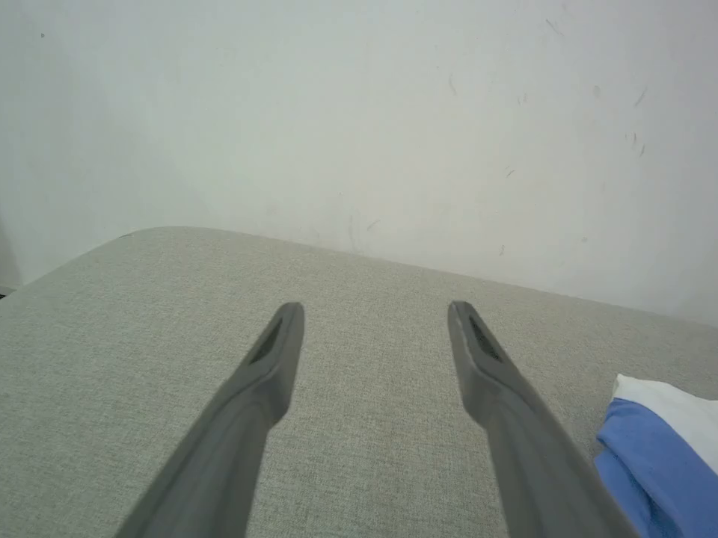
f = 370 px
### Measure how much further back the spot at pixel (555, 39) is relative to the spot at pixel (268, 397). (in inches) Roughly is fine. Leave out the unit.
15

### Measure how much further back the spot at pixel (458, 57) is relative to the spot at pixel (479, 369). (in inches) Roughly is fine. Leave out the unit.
16

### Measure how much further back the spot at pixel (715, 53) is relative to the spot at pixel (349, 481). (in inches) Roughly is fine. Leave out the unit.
8

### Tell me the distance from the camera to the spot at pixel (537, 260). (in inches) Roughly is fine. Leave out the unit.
24

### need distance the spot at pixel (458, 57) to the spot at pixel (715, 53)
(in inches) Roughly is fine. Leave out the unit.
13

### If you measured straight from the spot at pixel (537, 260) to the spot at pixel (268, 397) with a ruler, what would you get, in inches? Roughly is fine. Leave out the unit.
25

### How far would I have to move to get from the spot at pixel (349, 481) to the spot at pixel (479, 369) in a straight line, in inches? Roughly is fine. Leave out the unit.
7

